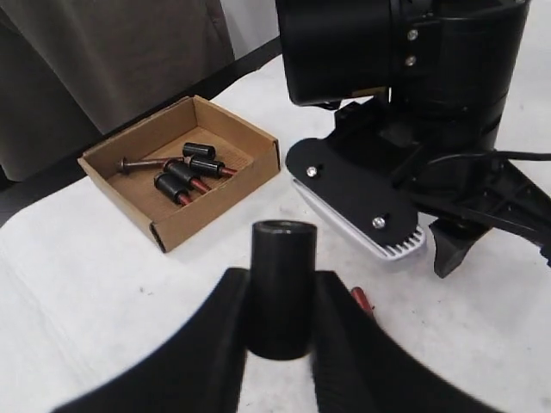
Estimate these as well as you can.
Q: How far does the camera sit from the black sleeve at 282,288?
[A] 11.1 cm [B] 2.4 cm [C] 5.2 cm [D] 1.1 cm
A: A
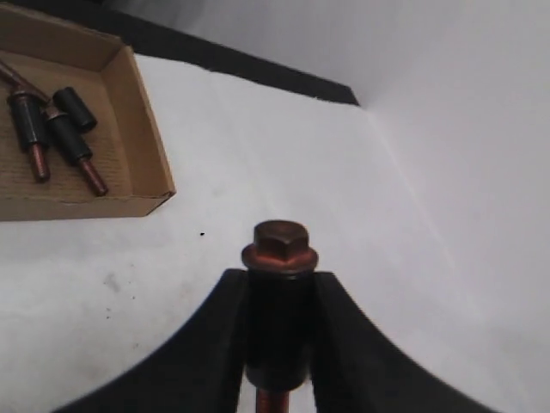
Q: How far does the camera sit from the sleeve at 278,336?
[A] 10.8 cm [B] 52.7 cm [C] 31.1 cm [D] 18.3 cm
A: A
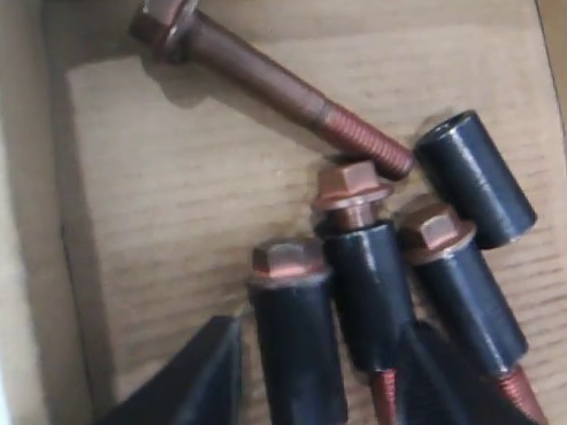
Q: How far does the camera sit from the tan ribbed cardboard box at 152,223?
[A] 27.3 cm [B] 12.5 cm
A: B
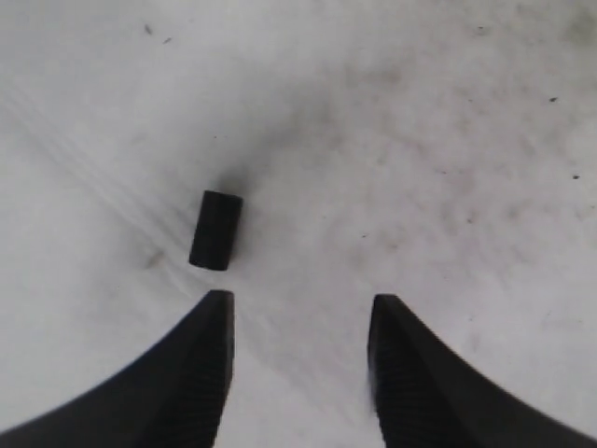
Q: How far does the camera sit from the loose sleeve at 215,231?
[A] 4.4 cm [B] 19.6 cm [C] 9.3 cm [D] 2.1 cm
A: B
